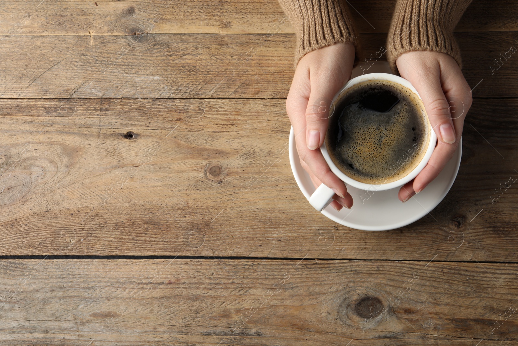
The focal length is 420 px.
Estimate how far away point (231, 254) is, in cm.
41.0
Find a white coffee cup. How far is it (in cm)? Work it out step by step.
Position in the image: (328, 192)
Opposite edges: (320, 211), (411, 85)
Span in pixels = √((411 − 320)² + (211 − 85)²) = 155 px
Physical span ≈ 12.4 cm
Distance from the camera = focal length × physical span ÷ span in pixels = 420 × 12.4 ÷ 155 = 33.6 cm
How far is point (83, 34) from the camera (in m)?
0.442
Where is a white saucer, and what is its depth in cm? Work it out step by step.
Position in the image: (380, 202)
Opposite edges: (303, 192), (441, 198)
Span in pixels = √((441 − 303)² + (198 − 192)²) = 138 px
Physical span ≈ 12.1 cm
Distance from the camera = focal length × physical span ÷ span in pixels = 420 × 12.1 ÷ 138 = 36.8 cm
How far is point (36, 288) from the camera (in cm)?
41.4
